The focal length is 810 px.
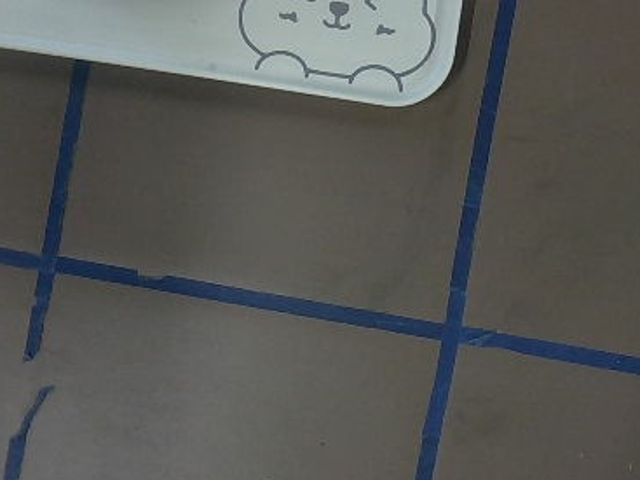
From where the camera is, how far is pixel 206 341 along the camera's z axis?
49.4cm

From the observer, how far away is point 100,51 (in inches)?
19.43

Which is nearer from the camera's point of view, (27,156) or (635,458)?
(635,458)

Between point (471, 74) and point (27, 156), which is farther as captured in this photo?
point (27, 156)

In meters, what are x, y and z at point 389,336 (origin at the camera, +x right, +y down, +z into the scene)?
(0.042, 0.057, 0.482)

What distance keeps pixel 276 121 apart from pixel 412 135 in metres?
0.081

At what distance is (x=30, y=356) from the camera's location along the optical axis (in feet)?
1.655

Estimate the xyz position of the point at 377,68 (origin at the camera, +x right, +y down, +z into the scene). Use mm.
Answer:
(34, -101, 476)

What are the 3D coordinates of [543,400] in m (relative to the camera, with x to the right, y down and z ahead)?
(0.132, 0.095, 0.473)

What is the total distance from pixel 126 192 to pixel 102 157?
2.5 cm

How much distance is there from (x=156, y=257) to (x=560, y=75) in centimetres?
26.2

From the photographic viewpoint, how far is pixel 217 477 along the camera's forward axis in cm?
49.6

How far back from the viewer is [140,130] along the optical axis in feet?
1.624

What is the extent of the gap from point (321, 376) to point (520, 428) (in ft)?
0.401

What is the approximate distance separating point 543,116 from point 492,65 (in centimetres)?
4.2

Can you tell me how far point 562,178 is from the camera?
46.6 centimetres

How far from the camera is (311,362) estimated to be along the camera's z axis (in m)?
0.488

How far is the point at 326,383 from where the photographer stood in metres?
0.488

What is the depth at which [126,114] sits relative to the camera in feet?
1.626

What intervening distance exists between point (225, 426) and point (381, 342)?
0.105 m
